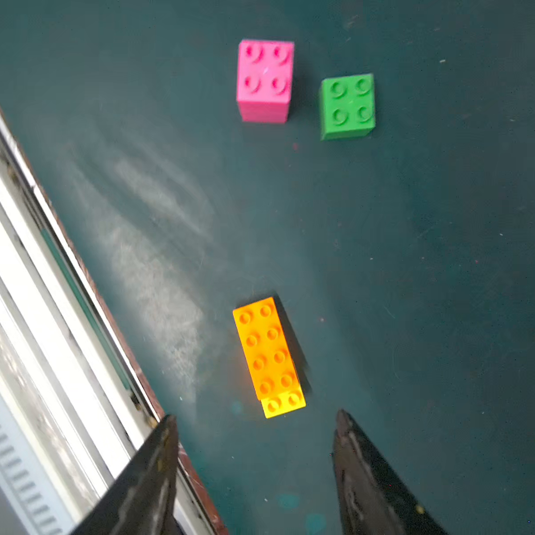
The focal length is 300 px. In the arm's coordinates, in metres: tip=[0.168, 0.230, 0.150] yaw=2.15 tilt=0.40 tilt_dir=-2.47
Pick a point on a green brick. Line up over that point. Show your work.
Green brick: at (347, 93)
Going straight down, the gripper lands at: (252, 326)
Gap right in the image ≈ 0.061 m
Gap up in the image ≈ 0.149 m
Image right, in the arm's axes = (cos(yaw), sin(yaw)) = (cos(2.15), sin(2.15)) = (-0.547, 0.837)
Image up, in the arm's axes = (-sin(yaw), cos(yaw)) = (-0.837, -0.547)
Move = gap right × image right + gap up × image up = 0.061 × (-0.547, 0.837) + 0.149 × (-0.837, -0.547) = (-0.158, -0.030) m
Goal = tip + move = (0.168, 0.230) + (-0.158, -0.030) = (0.010, 0.200) m
Distance to move = √((-0.158)² + (-0.030)²) = 0.161 m
Already lined up (within 0.02 m)? 0.161 ≥ 0.02, so no
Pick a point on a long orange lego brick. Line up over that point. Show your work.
Long orange lego brick: at (269, 363)
Going straight down, the gripper lands at: (252, 326)
Gap right in the image ≈ 0.013 m
Gap up in the image ≈ -0.025 m
Image right, in the arm's axes = (cos(yaw), sin(yaw)) = (cos(2.15), sin(2.15)) = (-0.547, 0.837)
Image up, in the arm's axes = (-sin(yaw), cos(yaw)) = (-0.837, -0.547)
Move = gap right × image right + gap up × image up = 0.013 × (-0.547, 0.837) + (-0.025) × (-0.837, -0.547) = (0.014, 0.025) m
Goal = tip + move = (0.168, 0.230) + (0.014, 0.025) = (0.182, 0.255) m
Distance to move = √(0.014² + 0.025²) = 0.029 m
Already lined up (within 0.02 m)? 0.029 ≥ 0.02, so no
